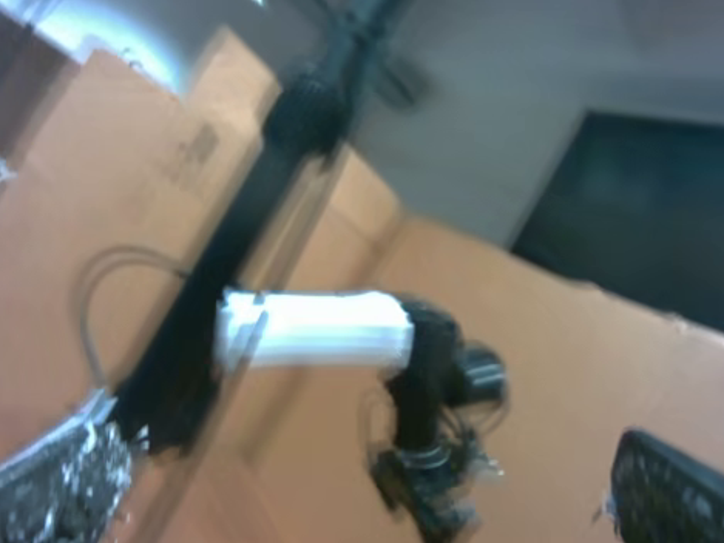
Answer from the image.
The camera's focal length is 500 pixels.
Q1. How far is the surface at 642,323 from me, looking through this camera? Answer in meters.
A1. 0.84m

Q2. For this image, determine the depth of the surface at 602,184. Answer in meters.
A2. 2.83m

Q3. From this vantage point, how far off is the surface at 573,94? Answer in meters.
A3. 3.12m

Q4. The surface at 27,520 is how far from the camera? Answer in meters.
A4. 0.07m

Q5. The surface at 683,293 — depth? Answer in meters.
A5. 2.34m

Q6. distance camera the surface at 223,77
Answer in meters.
A6. 0.98m

